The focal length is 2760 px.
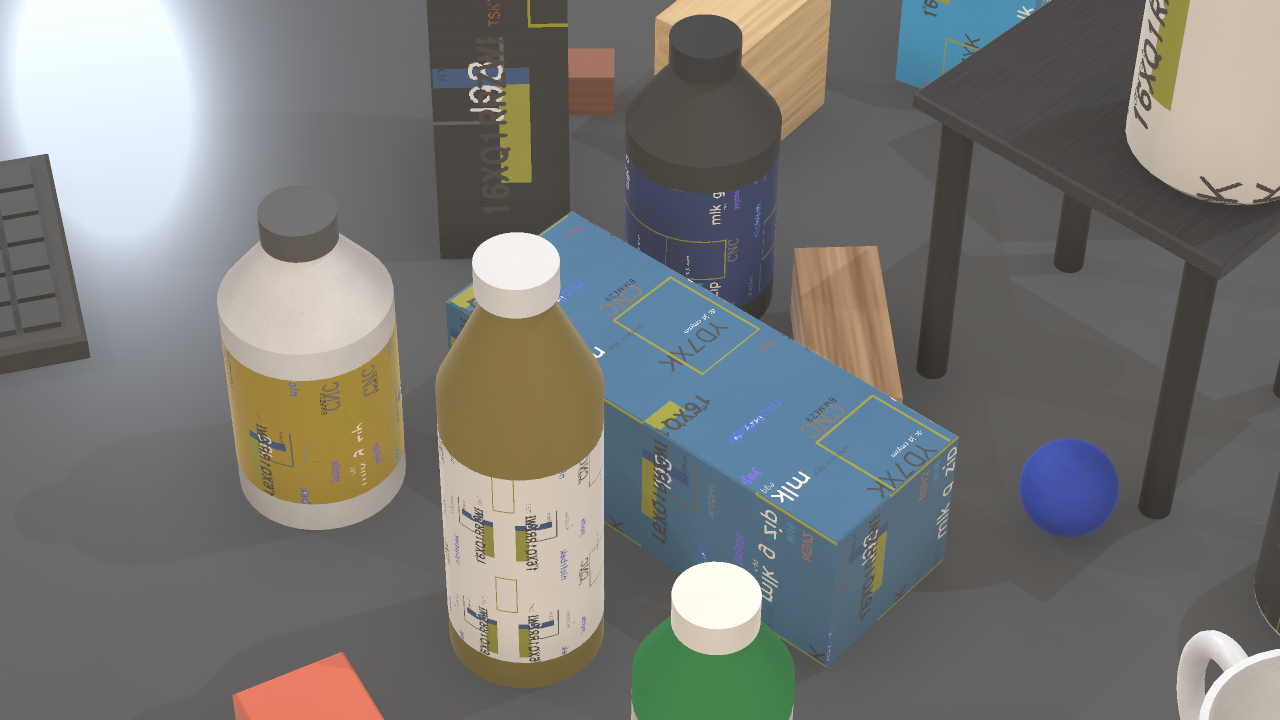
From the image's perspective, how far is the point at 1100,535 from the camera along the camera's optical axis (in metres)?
1.112

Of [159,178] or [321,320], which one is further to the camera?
[159,178]

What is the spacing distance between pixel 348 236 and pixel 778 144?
213 millimetres

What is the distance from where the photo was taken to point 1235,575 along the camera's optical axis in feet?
3.599

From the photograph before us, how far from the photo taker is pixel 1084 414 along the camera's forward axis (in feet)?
3.815

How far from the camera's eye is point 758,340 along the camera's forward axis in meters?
1.089

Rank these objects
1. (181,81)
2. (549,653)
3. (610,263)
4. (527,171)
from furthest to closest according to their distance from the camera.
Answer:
(181,81), (527,171), (610,263), (549,653)

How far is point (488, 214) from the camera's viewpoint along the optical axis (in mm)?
1213

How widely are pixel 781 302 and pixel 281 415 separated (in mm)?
252

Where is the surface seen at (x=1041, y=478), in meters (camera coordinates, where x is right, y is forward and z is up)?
(0.158, 1.089, -0.047)

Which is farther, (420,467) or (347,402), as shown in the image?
(420,467)

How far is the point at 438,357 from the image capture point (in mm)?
1185

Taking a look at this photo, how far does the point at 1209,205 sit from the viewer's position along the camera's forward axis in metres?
1.034

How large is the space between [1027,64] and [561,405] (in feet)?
0.860

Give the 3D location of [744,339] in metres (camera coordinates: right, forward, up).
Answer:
(0.041, 1.090, 0.008)

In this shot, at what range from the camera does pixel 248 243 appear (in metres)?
1.238

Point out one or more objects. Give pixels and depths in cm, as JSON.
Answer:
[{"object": "bottle", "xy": [522, 474], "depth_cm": 97.2}, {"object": "ball", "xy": [1069, 487], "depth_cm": 108.4}]

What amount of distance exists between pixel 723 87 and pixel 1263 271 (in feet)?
0.901
